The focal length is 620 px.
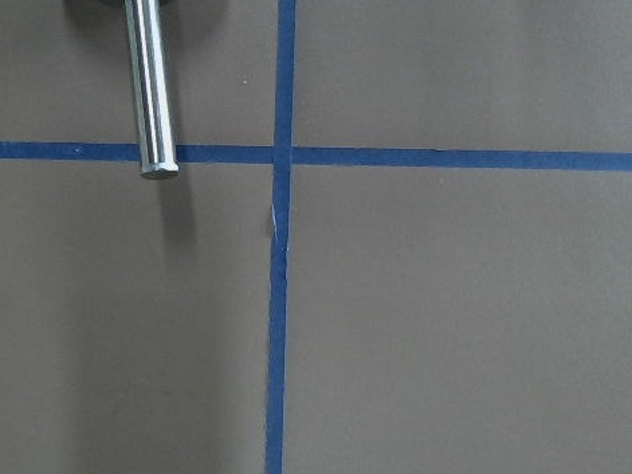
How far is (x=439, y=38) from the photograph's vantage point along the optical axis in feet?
1.177

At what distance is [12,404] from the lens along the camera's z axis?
354mm

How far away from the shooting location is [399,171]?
358 millimetres

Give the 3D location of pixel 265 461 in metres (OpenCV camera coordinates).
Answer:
(-0.030, 0.130, 0.355)

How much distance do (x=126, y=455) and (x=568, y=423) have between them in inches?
10.03

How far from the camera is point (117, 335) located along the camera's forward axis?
35.5 centimetres

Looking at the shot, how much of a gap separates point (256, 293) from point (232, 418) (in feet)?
0.242

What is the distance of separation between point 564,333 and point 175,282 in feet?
0.736

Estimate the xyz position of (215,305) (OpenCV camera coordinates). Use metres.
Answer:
(-0.058, 0.040, 0.356)

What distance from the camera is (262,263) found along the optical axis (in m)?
0.356

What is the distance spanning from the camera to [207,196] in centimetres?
35.6

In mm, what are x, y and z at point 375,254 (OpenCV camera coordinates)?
(34, 10, 357)

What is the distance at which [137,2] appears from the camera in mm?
310

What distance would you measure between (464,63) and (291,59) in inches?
3.87

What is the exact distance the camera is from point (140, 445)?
35.4 centimetres

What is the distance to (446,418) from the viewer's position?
35.6 cm

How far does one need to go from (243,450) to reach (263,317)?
7.8 centimetres

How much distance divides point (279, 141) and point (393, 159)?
0.066m
